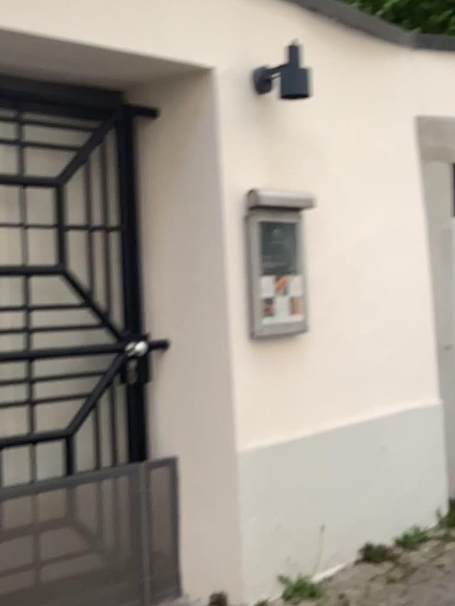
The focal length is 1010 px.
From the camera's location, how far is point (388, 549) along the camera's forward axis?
183 inches

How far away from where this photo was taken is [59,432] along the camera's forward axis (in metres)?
3.87

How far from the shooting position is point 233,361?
397 cm

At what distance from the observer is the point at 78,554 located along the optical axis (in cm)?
378

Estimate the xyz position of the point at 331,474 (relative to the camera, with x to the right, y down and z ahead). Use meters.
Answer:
(0.46, 0.76, 4.46)

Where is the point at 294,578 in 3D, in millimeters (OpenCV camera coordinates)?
(276, 1139, 4175)

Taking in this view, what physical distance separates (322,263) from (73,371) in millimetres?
1277

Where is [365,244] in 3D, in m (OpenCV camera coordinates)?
(0.65, -0.28, 4.84)

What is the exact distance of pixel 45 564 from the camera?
145 inches

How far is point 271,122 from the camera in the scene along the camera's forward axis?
4.27 metres

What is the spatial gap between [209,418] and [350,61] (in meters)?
1.98

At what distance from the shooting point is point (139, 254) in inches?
166

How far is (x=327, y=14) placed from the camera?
187 inches

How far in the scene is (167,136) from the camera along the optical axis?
160 inches
